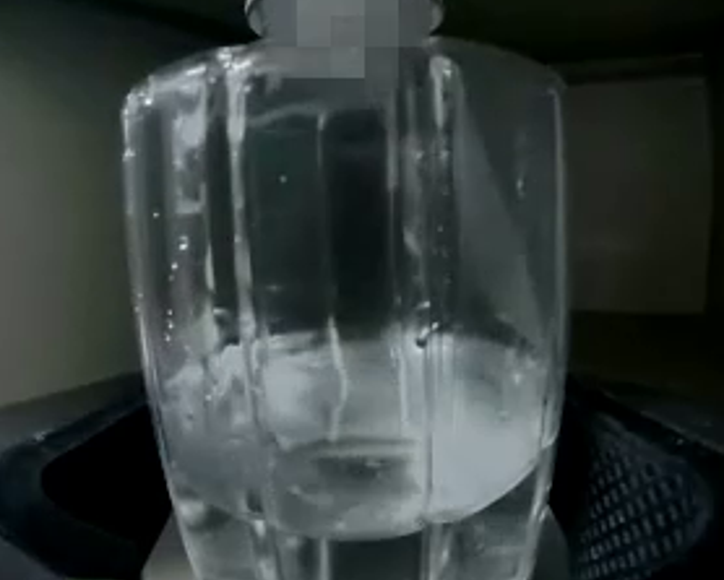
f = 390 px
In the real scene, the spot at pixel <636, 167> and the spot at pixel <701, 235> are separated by 7 centimeters, point to point.
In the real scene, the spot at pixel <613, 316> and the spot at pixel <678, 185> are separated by 11 centimeters, point to point.
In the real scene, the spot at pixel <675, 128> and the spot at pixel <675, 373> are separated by 17 centimeters, point to point.
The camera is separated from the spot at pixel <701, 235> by 24 centimeters.
